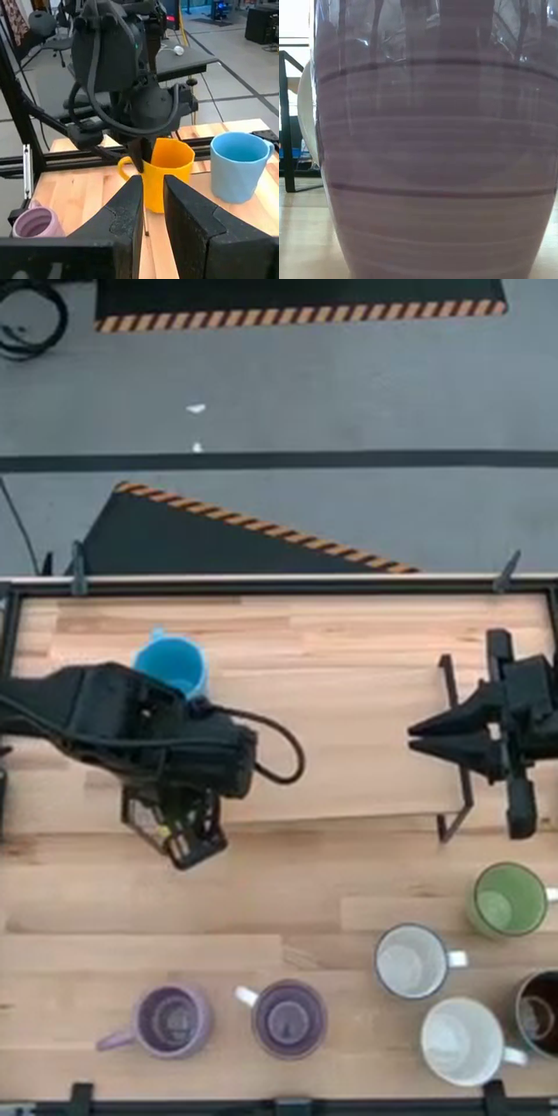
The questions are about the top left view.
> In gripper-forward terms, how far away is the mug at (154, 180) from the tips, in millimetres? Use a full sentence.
Ignoring sideways offset, the mug at (154, 180) is ahead of the fingertips along the tool axis by 243 millimetres.
